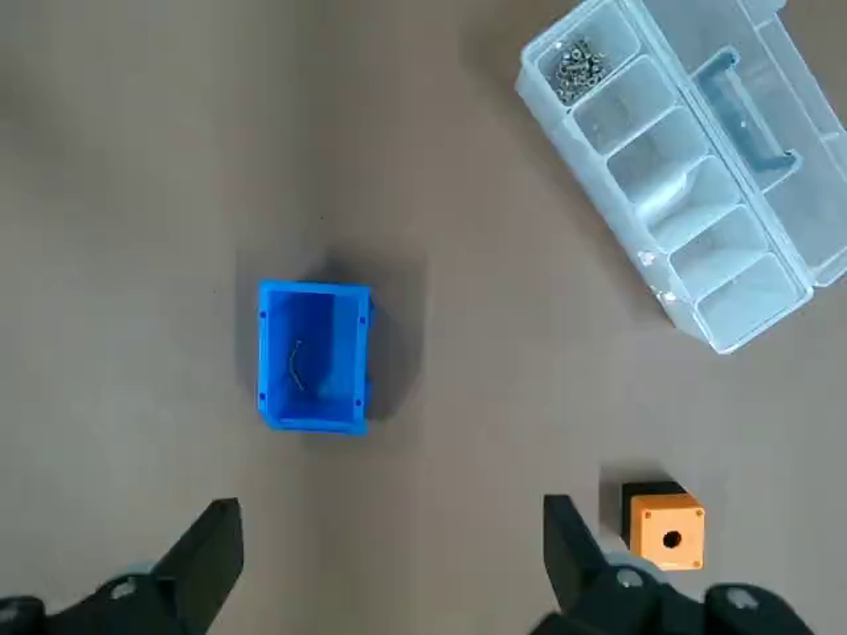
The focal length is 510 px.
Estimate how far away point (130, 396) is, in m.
0.627
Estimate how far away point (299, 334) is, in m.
0.608
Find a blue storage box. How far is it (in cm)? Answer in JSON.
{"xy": [312, 389], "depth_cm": 61.8}
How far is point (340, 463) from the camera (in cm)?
63.5
